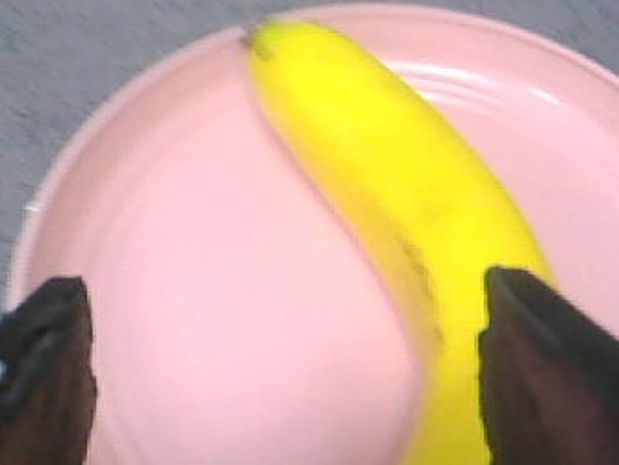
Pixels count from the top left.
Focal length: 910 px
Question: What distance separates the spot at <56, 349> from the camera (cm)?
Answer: 9.5 centimeters

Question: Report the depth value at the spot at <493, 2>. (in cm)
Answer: 35.0 centimeters

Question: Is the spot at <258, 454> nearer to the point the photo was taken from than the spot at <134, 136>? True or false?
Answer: True

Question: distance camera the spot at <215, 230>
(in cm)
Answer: 28.5 centimeters

